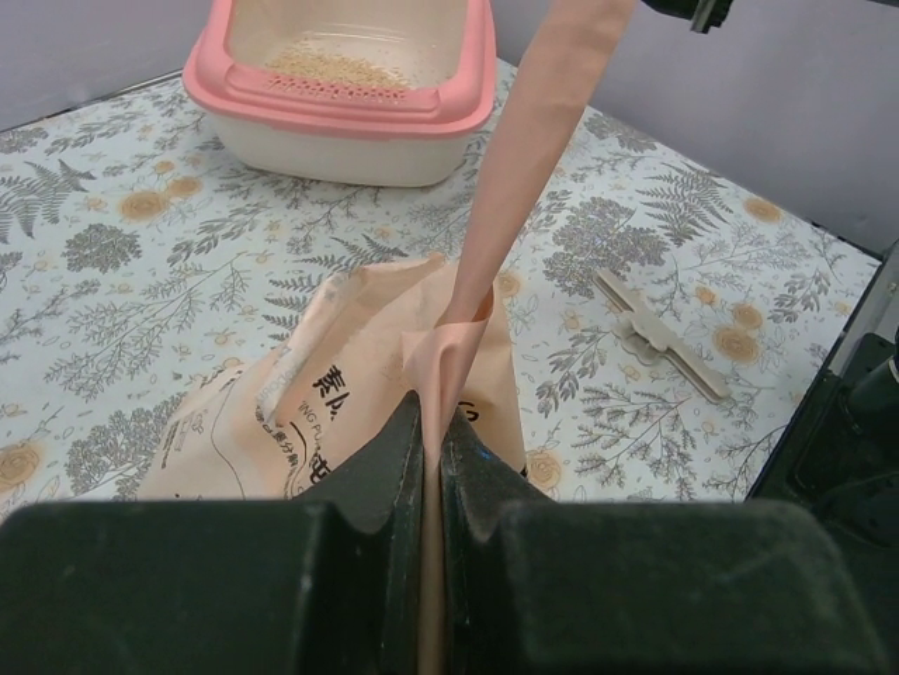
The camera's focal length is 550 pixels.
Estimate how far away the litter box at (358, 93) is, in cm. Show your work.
Actual size ≈ 26.8 cm
Edge pixels: (188, 93), (493, 93)
Apparent size = 493 - 188 = 305 px
Distance = focal length · actual size / apparent size = 550 · 26.8 / 305 = 48.3 cm
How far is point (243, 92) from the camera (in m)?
0.456
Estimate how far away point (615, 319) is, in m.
0.466
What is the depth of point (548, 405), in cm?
40.6
